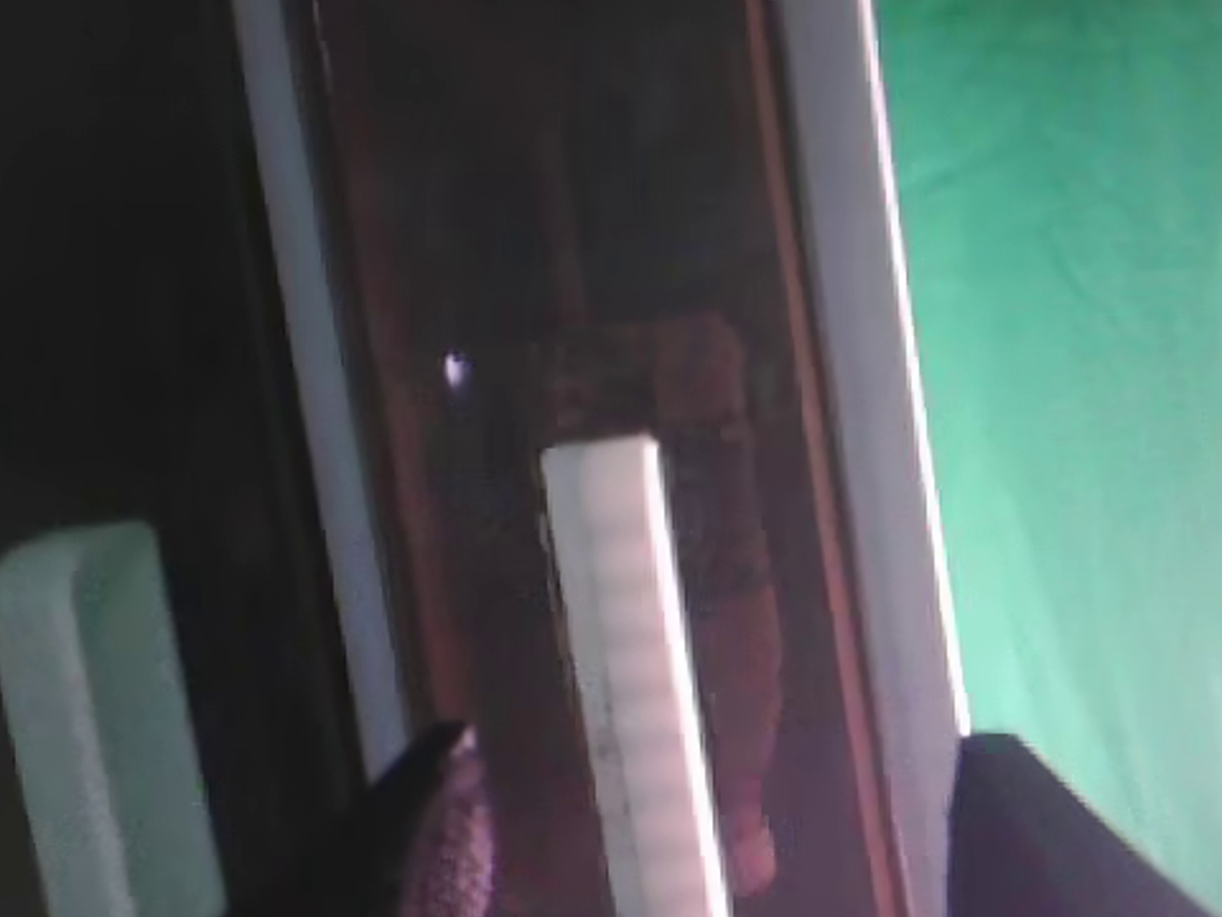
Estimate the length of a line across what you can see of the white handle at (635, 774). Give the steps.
Real span ≈ 1.7 cm
Edge pixels: (597, 781), (706, 763)
Apparent span = √((706 - 597)² + (781 - 763)²) = 110 px
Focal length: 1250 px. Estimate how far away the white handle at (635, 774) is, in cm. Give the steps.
Distance from the camera = focal length · real span / apparent span = 1250 · 1.7 / 110 = 19.3 cm
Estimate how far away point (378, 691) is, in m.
0.22
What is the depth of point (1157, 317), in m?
0.43
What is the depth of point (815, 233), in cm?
21.1
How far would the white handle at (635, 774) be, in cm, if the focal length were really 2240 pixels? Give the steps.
Distance from the camera = focal length · real span / apparent span = 2240 · 1.7 / 110 = 34.6 cm
